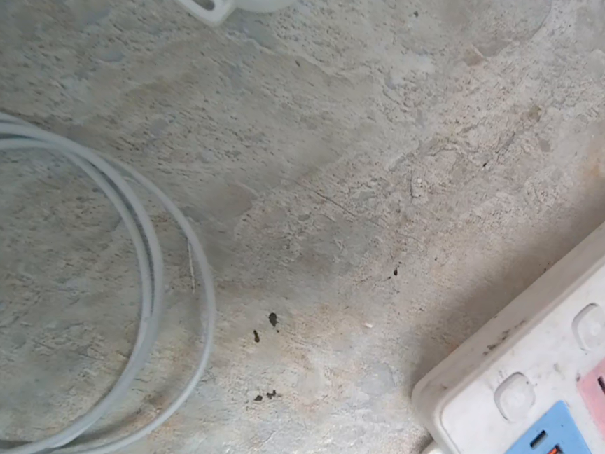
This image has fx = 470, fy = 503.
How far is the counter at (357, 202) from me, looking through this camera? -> 0.181 meters
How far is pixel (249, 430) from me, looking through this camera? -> 0.174 meters
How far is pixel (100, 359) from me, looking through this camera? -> 0.170 meters
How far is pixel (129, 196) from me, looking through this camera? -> 0.159 meters
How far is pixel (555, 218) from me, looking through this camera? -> 0.190 meters
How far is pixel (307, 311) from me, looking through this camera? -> 0.178 meters
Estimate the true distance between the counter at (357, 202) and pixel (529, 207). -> 0.076 meters
